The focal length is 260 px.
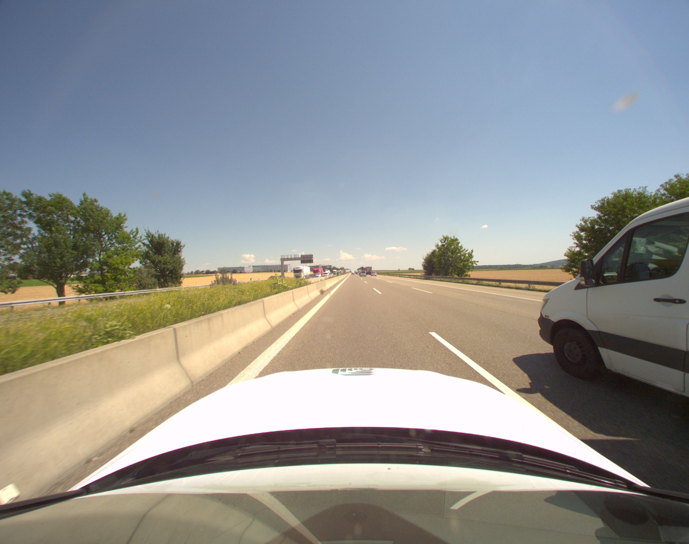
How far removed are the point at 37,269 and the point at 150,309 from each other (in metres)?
26.1

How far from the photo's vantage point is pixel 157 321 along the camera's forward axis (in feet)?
13.4

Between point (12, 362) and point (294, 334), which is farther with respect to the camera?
point (294, 334)

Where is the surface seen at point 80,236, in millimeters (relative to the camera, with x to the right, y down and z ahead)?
(-24636, -3081, 23670)

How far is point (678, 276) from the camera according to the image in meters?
2.44

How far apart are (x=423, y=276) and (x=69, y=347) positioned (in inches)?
1982

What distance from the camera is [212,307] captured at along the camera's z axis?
5.21 meters

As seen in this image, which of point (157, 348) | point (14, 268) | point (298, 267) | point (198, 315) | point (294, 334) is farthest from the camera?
point (298, 267)

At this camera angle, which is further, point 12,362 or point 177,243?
point 177,243

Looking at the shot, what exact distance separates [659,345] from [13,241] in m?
37.9

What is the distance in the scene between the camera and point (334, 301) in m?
13.3

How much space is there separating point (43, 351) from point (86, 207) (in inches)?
1158

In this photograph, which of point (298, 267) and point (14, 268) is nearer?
point (14, 268)

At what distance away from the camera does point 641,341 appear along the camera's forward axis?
3.11m

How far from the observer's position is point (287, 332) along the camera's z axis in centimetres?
657

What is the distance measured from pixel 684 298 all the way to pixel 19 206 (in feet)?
117

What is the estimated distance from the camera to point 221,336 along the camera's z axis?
15.4ft

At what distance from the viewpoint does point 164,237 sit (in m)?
34.5

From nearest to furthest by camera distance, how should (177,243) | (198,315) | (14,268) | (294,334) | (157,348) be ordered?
1. (157,348)
2. (198,315)
3. (294,334)
4. (14,268)
5. (177,243)

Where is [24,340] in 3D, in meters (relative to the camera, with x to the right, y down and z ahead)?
(-2.79, 0.60, 2.21)

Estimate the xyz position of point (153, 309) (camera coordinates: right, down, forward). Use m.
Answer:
(-3.19, 0.63, 4.20)

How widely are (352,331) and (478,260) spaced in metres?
45.0

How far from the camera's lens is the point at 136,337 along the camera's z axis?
2939mm
